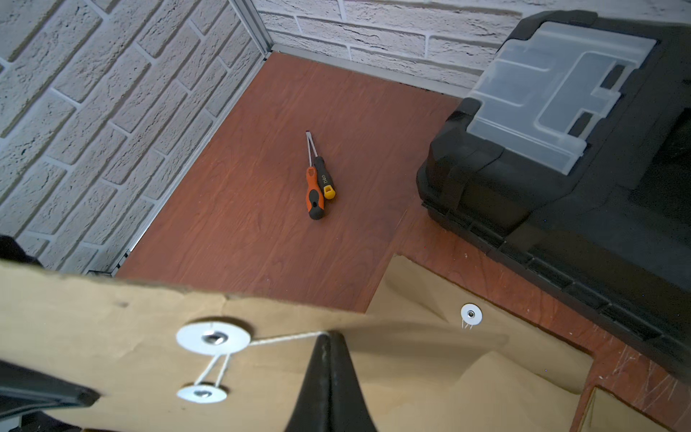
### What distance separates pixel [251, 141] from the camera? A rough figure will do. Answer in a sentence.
In this image, the depth of pixel [251, 141] is roughly 556 millimetres.

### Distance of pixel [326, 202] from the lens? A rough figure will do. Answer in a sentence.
The camera depth at pixel [326, 202] is 443 millimetres.

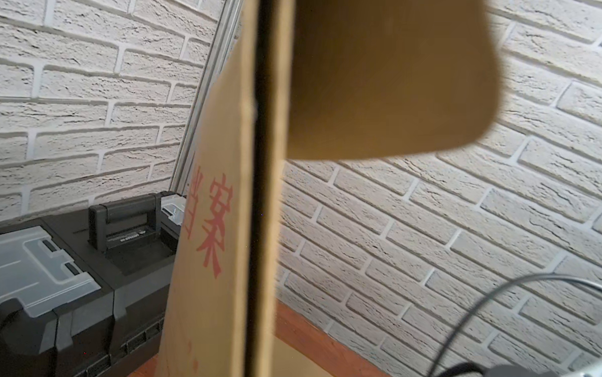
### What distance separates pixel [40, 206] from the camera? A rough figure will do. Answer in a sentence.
In this image, the depth of pixel [40, 206] is roughly 496 millimetres.

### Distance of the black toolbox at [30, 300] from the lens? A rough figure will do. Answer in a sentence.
The camera depth at the black toolbox at [30, 300] is 292 millimetres.

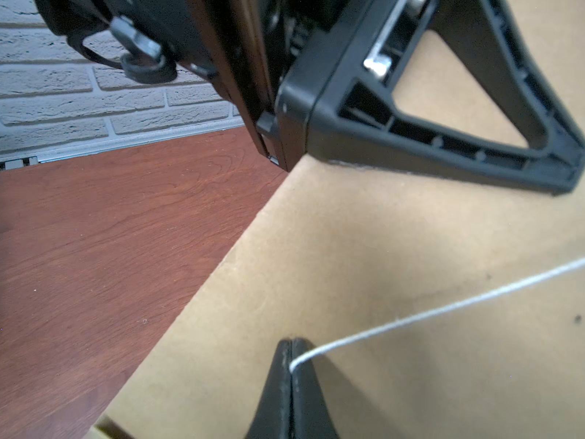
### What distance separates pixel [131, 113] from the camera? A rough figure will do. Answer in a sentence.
In this image, the depth of pixel [131, 113] is roughly 475 millimetres.

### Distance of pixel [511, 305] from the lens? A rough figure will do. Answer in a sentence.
The camera depth at pixel [511, 305] is 85 millimetres.

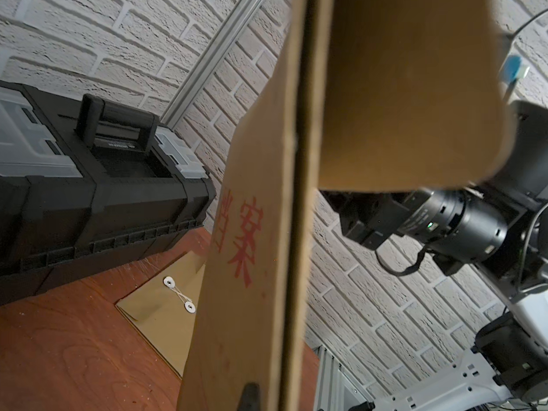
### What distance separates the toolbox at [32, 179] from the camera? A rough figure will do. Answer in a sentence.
In this image, the depth of the toolbox at [32, 179] is roughly 270 millimetres.

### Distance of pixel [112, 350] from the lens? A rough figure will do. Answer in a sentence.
The camera depth at pixel [112, 350] is 397 millimetres.

